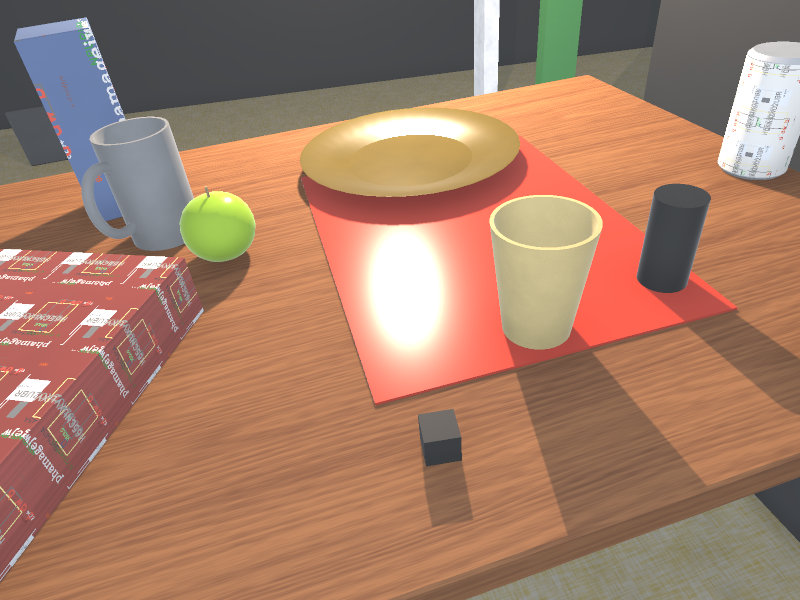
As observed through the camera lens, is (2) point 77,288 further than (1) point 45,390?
Yes

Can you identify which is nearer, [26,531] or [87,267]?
[26,531]

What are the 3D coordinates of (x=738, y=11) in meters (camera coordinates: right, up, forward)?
(0.457, 0.389, 0.765)

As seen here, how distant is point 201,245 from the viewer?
0.52m

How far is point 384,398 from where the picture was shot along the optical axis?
0.39 metres

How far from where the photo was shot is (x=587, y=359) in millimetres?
407

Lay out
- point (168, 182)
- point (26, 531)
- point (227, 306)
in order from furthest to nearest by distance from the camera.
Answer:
point (168, 182) > point (227, 306) > point (26, 531)

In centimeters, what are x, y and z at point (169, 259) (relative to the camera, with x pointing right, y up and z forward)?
(-18.5, 3.3, 45.6)

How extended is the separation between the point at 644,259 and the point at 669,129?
350 mm

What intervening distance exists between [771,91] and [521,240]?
328 mm

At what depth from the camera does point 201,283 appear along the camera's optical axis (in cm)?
52.5

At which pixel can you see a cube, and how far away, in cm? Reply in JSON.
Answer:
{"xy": [440, 437], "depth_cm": 33.4}

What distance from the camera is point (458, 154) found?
0.69m

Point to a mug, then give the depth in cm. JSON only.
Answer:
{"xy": [140, 182], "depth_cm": 53.5}

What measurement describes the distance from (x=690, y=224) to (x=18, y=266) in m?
0.53

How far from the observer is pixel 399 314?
1.513 ft

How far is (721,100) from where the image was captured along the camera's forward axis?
82.7 cm

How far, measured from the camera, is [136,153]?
0.52 meters

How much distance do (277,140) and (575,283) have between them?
55.3 centimetres
